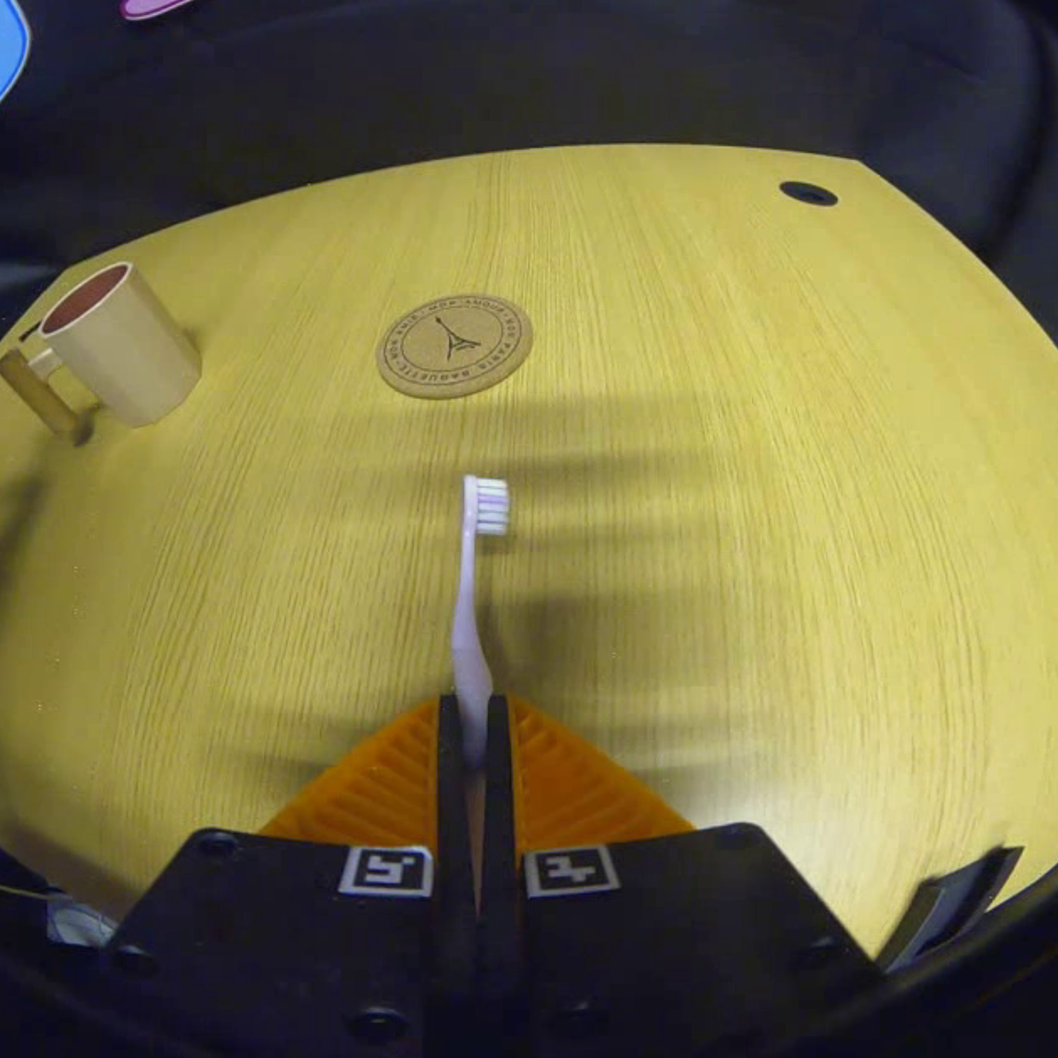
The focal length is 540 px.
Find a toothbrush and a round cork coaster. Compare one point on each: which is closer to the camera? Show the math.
Toothbrush: at (483, 488), depth ≈ 19.6 cm
Round cork coaster: at (453, 350), depth ≈ 30.4 cm
Depths: 19.6 < 30.4
Closer to the camera: toothbrush
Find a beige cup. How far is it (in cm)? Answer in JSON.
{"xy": [108, 333], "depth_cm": 26.8}
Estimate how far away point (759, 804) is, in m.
0.14
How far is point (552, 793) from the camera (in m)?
0.09
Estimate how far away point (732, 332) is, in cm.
27.1
